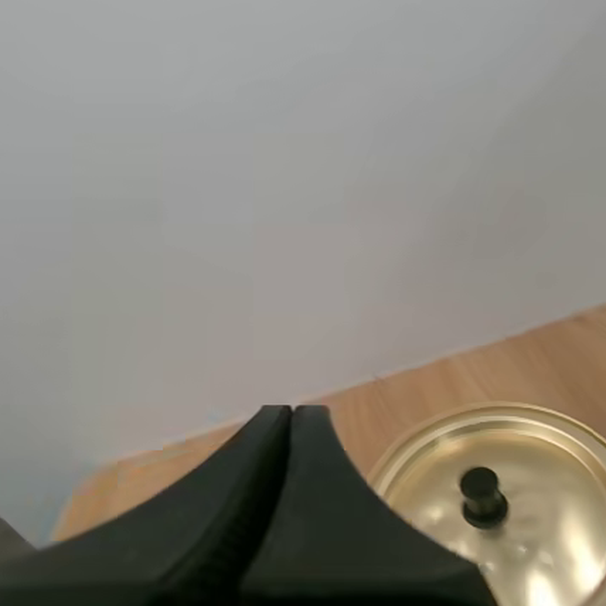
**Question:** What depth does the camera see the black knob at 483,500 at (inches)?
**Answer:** 11.8

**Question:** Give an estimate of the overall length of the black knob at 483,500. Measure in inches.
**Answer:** 1.3

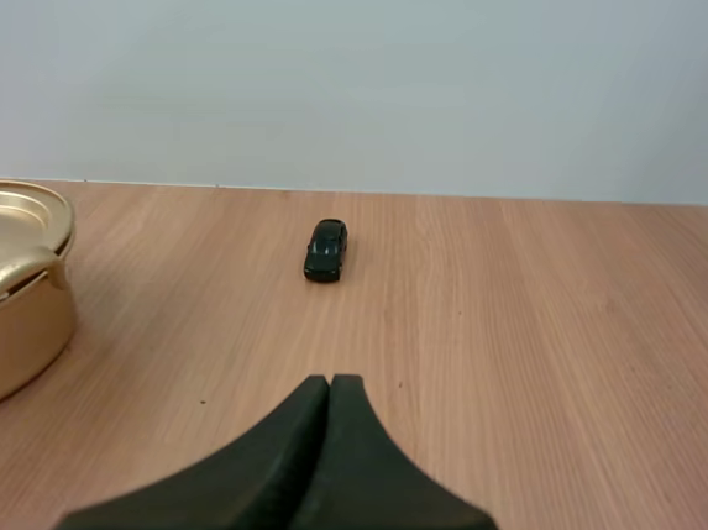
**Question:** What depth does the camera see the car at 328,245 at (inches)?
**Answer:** 14.6

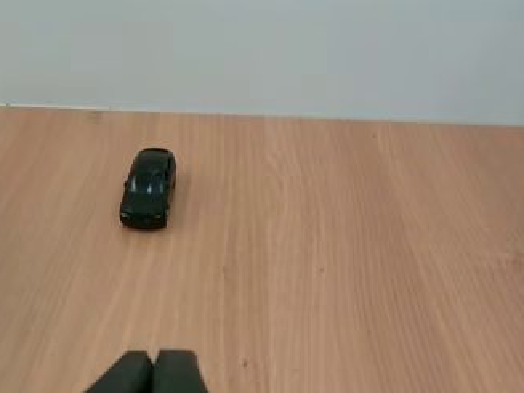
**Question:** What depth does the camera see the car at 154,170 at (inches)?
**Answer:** 14.9

